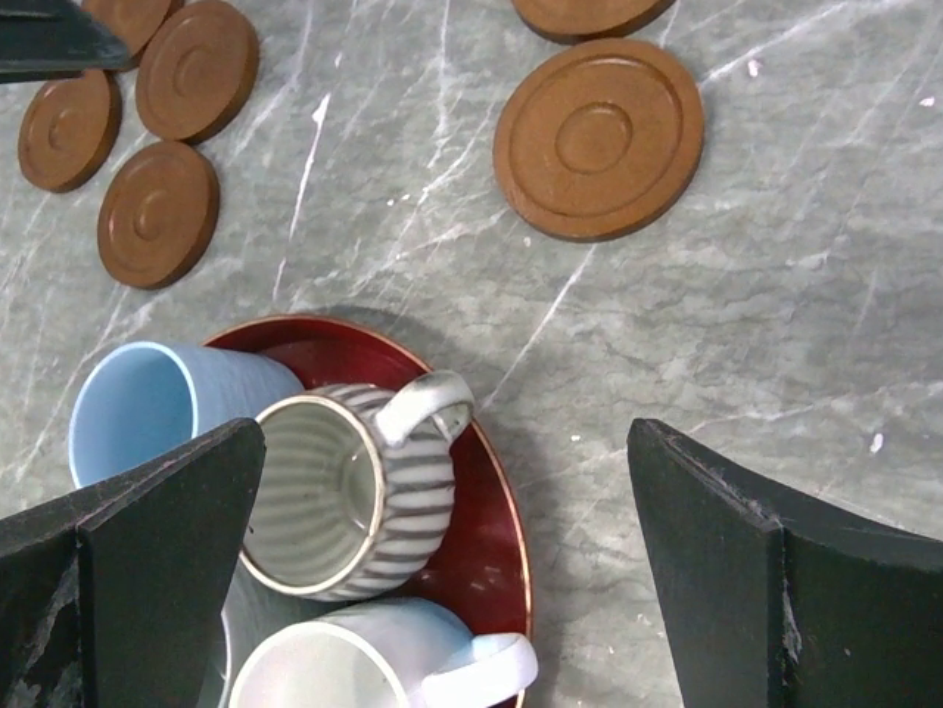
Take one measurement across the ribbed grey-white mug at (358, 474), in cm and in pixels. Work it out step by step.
Real size: about 9.3 cm
Edge pixels: (345, 599), (369, 385)
Size in the image = sqrt((369 - 345)^2 + (599 - 385)^2) = 215 px
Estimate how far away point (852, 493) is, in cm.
26.7
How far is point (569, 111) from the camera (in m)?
0.342
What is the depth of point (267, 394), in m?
0.345
